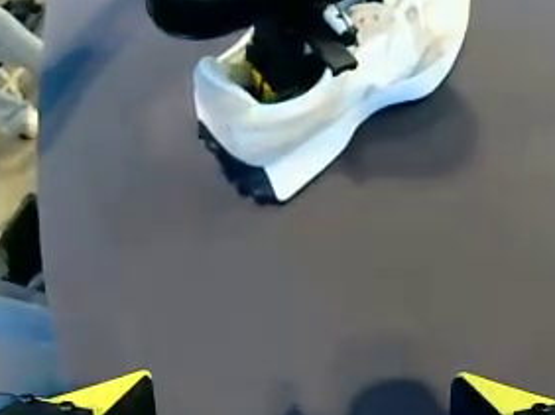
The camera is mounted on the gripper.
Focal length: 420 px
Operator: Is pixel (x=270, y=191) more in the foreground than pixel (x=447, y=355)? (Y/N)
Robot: N
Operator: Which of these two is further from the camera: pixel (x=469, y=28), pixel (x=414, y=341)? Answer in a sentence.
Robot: The more distant is pixel (x=469, y=28).
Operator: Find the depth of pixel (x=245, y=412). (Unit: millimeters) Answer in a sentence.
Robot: Its depth is about 283 mm.
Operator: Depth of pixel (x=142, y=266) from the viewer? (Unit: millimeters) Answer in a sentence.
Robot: It's 347 mm away.
